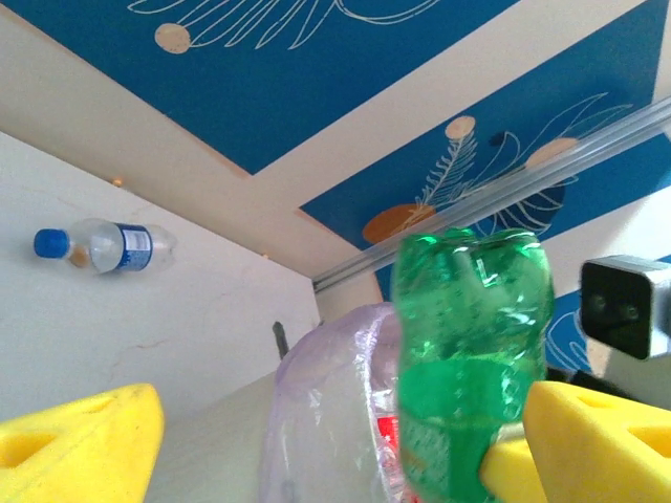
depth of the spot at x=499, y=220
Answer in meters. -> 0.85 m
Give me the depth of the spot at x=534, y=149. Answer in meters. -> 0.78 m
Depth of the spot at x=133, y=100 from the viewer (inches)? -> 19 in
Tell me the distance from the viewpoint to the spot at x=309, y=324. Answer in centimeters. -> 86 cm
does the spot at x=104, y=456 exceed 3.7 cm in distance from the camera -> yes
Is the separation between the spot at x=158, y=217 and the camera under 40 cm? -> no
